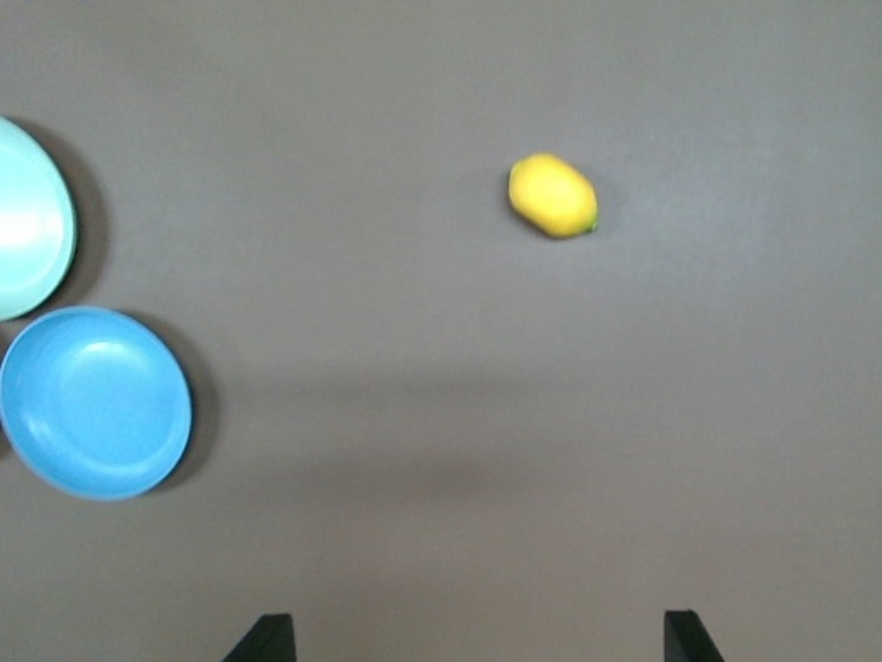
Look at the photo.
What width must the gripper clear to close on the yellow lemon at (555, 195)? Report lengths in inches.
Something like 2.5 inches.
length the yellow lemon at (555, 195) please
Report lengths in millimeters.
Probably 91 millimeters.
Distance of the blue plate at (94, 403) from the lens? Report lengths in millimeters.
The camera is 652 millimeters from the blue plate at (94, 403).
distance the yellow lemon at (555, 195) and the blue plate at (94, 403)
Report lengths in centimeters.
Looks like 52.1 centimeters.
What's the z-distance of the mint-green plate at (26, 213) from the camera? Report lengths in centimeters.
It's roughly 62.1 centimeters from the lens.
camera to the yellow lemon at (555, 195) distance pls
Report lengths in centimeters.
It's 55.6 centimeters away.
